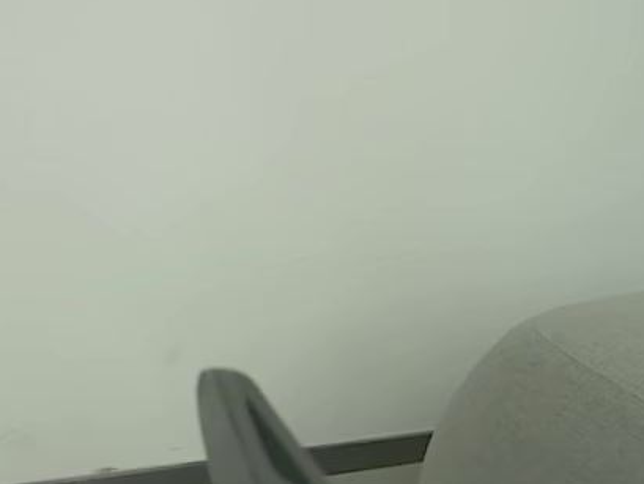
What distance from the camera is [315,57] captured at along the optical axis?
828 mm

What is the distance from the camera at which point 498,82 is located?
93.9 cm

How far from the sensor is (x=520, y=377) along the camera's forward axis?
72.6cm

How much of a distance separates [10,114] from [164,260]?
0.232 m

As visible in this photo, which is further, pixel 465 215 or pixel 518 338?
pixel 465 215

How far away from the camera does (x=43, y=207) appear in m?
0.741

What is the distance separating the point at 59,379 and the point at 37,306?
9.7 cm

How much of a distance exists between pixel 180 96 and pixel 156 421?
384 mm

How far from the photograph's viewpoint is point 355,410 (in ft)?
3.408

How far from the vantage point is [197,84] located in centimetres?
77.8

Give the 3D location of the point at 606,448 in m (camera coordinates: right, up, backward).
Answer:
(0.206, -0.156, -0.643)

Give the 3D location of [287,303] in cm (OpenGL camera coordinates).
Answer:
(-3.9, -7.2, -92.6)

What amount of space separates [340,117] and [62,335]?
1.227 feet

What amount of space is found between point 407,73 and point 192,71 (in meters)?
0.233

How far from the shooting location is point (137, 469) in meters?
0.910

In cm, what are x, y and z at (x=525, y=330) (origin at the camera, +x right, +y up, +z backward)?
(17.3, -8.1, -75.9)

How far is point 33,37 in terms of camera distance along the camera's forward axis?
68.4 cm

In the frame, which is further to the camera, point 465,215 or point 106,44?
point 465,215

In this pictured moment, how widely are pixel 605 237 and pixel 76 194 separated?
0.678 meters

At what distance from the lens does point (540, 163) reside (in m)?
1.011
